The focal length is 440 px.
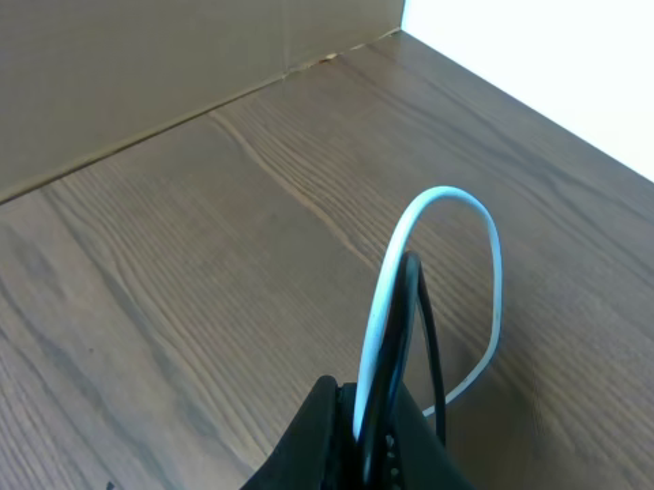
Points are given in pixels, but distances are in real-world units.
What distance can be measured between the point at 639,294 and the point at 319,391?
1.491 ft

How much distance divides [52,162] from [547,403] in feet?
1.707

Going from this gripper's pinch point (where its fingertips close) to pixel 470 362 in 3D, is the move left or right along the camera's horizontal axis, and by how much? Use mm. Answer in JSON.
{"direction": "right", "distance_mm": 116}

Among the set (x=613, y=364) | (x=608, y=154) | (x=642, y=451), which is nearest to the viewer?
(x=642, y=451)

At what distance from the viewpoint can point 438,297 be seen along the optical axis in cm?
40.6

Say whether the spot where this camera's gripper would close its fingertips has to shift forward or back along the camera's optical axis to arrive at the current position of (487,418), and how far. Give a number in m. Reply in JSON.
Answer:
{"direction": "forward", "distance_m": 0.247}

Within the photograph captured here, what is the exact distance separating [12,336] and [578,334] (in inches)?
19.00

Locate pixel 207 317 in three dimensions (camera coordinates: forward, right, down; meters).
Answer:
(0.388, -0.101, 0.062)

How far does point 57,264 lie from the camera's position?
16.32 inches

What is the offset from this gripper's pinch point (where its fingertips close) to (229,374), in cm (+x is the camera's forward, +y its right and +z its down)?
(26.4, -8.3, 7.0)

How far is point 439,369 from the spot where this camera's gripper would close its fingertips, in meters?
0.287

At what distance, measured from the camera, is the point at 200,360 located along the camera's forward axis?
0.365 meters

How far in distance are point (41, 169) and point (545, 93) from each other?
59.5 centimetres

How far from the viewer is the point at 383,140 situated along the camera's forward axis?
20.95 inches

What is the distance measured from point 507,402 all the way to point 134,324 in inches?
12.43

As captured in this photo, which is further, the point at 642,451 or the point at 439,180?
the point at 439,180

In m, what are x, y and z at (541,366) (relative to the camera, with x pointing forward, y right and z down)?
(0.368, 0.186, 0.106)

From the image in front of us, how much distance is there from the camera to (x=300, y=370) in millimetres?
361

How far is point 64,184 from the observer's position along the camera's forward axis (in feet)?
1.550

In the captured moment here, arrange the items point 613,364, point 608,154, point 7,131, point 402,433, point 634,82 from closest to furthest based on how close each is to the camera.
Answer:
point 402,433 < point 613,364 < point 7,131 < point 634,82 < point 608,154

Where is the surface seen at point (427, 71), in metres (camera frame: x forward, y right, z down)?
(0.624, 0.144, -0.249)

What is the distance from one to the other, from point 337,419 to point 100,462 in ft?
1.033

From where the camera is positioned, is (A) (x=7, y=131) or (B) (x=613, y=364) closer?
(B) (x=613, y=364)

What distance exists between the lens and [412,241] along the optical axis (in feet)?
1.453

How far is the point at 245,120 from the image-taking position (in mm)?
544

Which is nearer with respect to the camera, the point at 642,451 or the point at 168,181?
the point at 642,451

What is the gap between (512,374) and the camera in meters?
0.363
